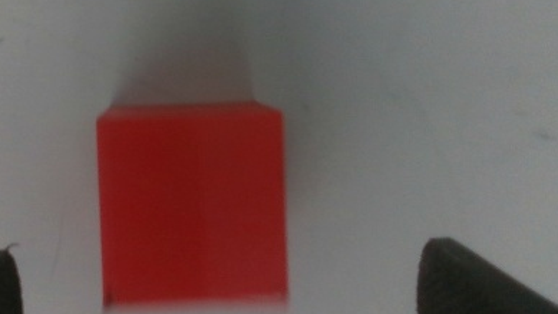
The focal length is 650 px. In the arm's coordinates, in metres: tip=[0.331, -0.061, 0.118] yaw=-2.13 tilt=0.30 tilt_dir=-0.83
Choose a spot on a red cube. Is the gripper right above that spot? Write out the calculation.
Red cube: pixel (191, 177)
Where the gripper would land: (203, 226)
Gap right in the image ~ -0.002 m
Gap up in the image ~ 0.013 m
Image right, in the arm's axes = (cos(yaw), sin(yaw)) = (cos(-2.13), sin(-2.13)) = (-0.531, -0.848)
Image up, in the arm's axes = (-sin(yaw), cos(yaw)) = (0.848, -0.531)
Move = gap right * image right + gap up * image up = -0.002 * (-0.531, -0.848) + 0.013 * (0.848, -0.531) = (0.012, -0.005) m
Target = tip + move = (0.331, -0.061) + (0.012, -0.005) = (0.343, -0.066) m
Distance to move = sqrt(0.012**2 + (-0.005)**2) = 0.013 m
Lined up (within 0.02 m)? 0.013 < 0.02, so yes
